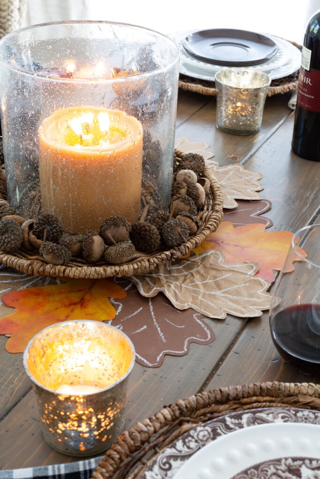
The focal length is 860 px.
What's farther from the viewpoint: the white dinner plate located at [269, 67] or the orange leaf cutout located at [251, 247]?
(A) the white dinner plate (B) the orange leaf cutout

(A) the white dinner plate

What's farther from the viewpoint: the surface at [88, 291] or the woven placemat located at [212, 91]?
(A) the surface at [88, 291] (B) the woven placemat located at [212, 91]

(B) the woven placemat located at [212, 91]

What's farther from the viewpoint: the surface at [231, 101] or the cream colored candle located at [90, 166]?
(A) the cream colored candle located at [90, 166] (B) the surface at [231, 101]

(B) the surface at [231, 101]

Find the depth of the surface at [38, 117].
(A) 0.59m (B) 0.39m (C) 0.88m (D) 0.26m

(C) 0.88m

